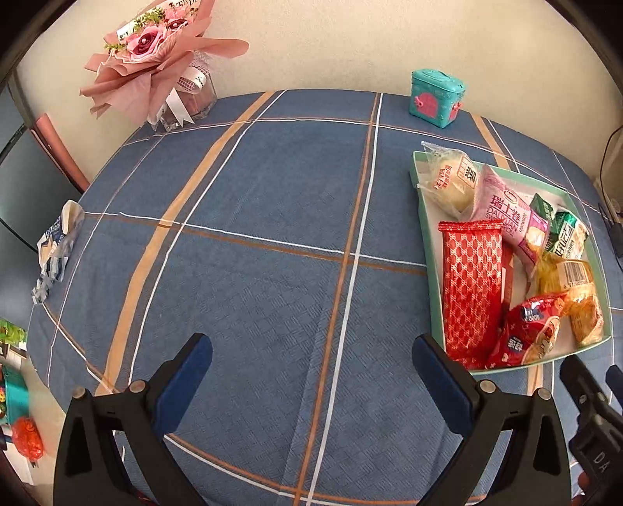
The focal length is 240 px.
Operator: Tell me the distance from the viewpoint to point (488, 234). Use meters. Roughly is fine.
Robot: 0.14 meters
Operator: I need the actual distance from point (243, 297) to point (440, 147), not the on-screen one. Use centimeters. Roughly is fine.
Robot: 25 centimeters
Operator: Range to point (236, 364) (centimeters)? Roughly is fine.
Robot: 18 centimeters
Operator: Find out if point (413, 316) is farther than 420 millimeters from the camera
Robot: nope
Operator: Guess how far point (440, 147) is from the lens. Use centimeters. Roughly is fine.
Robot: 21 centimeters
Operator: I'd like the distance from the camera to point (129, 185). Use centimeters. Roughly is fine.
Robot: 32 centimeters
